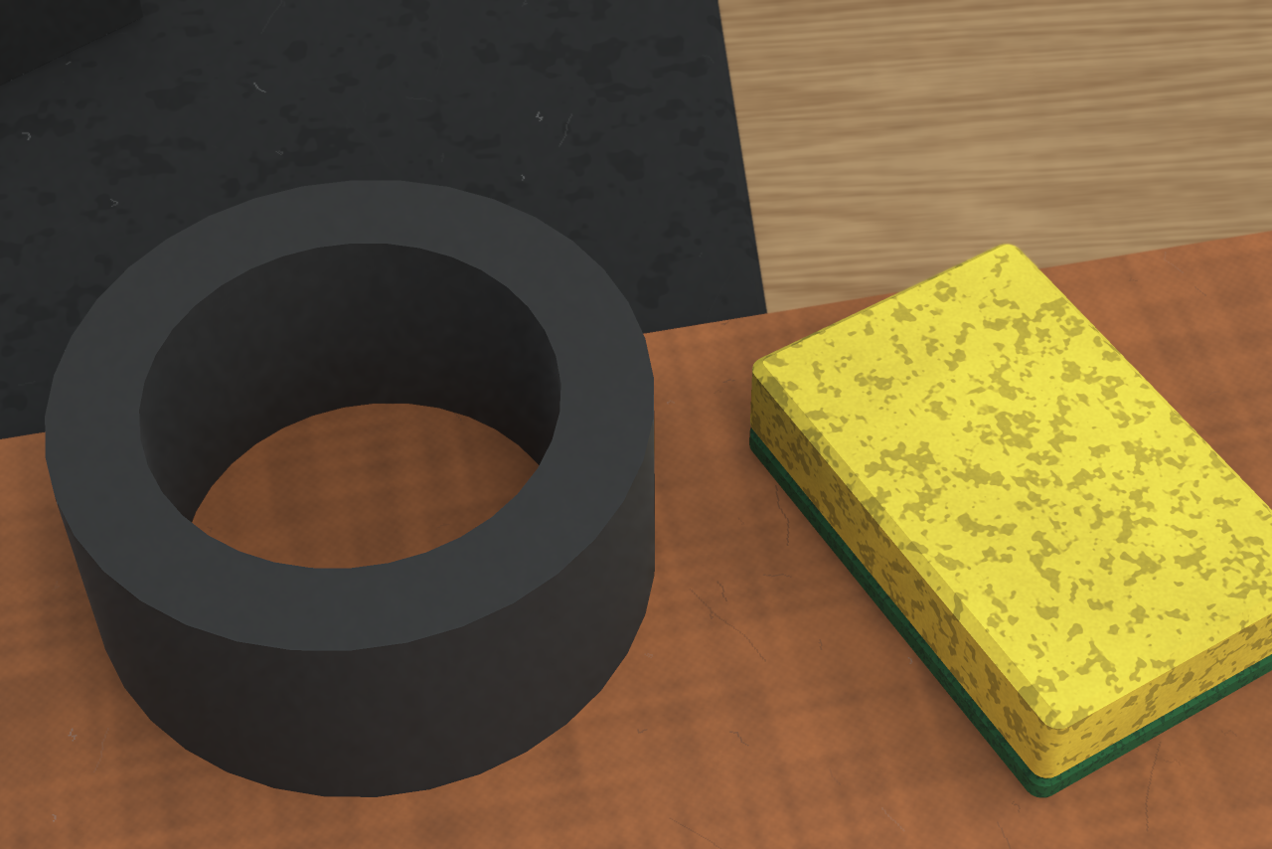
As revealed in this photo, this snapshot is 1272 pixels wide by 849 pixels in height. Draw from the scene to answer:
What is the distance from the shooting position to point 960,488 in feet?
1.456

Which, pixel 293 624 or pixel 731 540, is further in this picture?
pixel 731 540

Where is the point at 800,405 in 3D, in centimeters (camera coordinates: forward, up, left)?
(45.7, 0.4, -3.1)

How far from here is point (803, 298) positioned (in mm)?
1769

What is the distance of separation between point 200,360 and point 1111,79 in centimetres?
155.2

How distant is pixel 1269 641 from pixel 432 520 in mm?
162

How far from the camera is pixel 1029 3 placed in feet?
6.465

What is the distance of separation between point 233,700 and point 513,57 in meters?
0.203

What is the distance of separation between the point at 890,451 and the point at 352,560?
0.107m

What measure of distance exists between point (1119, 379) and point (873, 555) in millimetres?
60

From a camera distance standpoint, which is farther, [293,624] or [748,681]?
[748,681]

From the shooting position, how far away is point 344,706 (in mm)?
410

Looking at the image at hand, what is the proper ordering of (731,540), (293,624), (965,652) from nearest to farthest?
1. (293,624)
2. (965,652)
3. (731,540)

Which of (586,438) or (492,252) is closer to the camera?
(586,438)

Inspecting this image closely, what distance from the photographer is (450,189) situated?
464mm

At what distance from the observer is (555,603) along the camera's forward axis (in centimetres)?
41.2

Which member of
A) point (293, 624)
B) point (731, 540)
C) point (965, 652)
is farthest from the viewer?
point (731, 540)

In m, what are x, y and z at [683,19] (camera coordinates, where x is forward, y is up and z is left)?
(0.570, 0.097, -0.011)

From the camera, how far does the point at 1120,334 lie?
1.647 ft

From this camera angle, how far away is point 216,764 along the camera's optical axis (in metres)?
0.438

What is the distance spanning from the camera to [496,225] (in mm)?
458

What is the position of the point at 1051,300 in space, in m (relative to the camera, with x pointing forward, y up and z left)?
(0.473, 0.024, -0.082)

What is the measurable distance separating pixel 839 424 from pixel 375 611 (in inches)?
4.03
